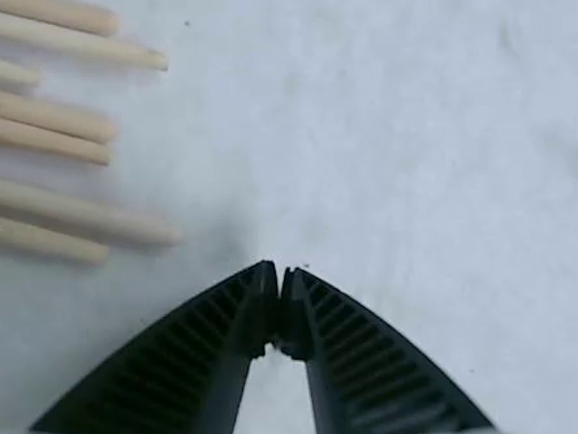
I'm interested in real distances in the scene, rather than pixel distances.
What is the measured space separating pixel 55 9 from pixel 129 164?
37 mm

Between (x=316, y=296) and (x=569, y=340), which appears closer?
(x=316, y=296)

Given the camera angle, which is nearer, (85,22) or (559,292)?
(85,22)

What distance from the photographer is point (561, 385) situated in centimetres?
17.5

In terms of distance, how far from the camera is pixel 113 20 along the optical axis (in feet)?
0.431

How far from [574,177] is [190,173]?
0.368 feet

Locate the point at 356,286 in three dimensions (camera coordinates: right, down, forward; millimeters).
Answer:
(17, 18, 153)

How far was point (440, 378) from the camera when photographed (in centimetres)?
9.5

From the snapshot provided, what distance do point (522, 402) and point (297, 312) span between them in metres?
0.091

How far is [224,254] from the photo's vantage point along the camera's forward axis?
143mm

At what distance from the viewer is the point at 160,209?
0.137m

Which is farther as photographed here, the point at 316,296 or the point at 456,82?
the point at 456,82

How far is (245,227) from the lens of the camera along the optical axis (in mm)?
144

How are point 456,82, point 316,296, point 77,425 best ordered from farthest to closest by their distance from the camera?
point 456,82, point 316,296, point 77,425

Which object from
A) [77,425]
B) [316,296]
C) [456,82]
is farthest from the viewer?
[456,82]

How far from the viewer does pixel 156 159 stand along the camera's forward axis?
136 millimetres

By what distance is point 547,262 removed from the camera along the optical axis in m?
0.172

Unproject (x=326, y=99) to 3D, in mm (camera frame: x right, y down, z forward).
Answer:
(10, -30, 149)

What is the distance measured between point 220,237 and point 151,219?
17 millimetres

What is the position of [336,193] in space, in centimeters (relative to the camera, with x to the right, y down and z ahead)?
(1.2, -0.6, 15.1)

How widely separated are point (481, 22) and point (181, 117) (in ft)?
0.289

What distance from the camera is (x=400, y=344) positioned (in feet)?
0.335

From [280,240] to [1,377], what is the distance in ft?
0.223
